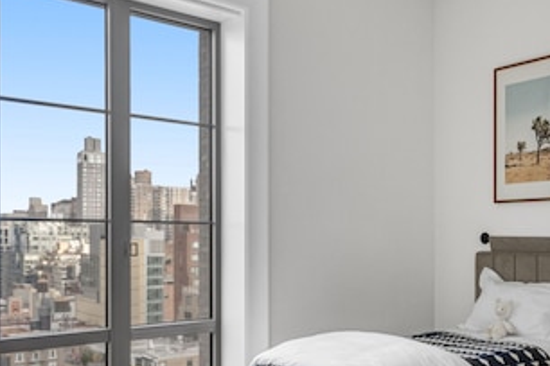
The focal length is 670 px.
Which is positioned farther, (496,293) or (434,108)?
(434,108)

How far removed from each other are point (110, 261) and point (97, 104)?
31.3 inches

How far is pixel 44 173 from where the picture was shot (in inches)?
138

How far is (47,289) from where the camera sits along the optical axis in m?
3.46

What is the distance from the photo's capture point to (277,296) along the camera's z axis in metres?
3.84

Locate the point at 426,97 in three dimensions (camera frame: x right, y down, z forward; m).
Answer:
(1.06, -0.60, 4.66)

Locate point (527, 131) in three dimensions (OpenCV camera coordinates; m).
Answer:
(1.54, -0.32, 4.00)

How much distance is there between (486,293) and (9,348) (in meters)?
2.51

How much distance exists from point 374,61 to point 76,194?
6.55ft

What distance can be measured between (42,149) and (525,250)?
8.90ft

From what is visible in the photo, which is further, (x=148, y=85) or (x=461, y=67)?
(x=461, y=67)

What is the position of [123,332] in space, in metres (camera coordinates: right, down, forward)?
(-0.77, 0.78, 3.59)

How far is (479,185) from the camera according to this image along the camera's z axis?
432 cm

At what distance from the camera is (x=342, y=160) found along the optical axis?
4.19 metres

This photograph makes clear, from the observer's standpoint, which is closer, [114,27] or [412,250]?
[114,27]

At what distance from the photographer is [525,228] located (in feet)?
13.1

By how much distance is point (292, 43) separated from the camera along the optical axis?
4.04 m

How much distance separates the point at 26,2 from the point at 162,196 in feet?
3.64

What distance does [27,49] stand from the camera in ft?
11.6

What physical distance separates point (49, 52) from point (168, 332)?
1.53 m

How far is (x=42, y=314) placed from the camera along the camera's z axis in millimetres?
3432
